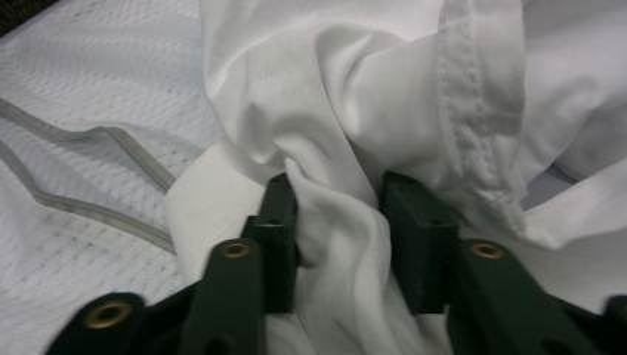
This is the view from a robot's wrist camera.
The camera sees the crumpled white garment seen at (333, 89) at a depth of 9 cm.
Between the point at (28, 124) and the point at (346, 159), the one lying at greater depth is the point at (28, 124).
As far as I can tell, the point at (43, 191) is 14 cm from the camera.
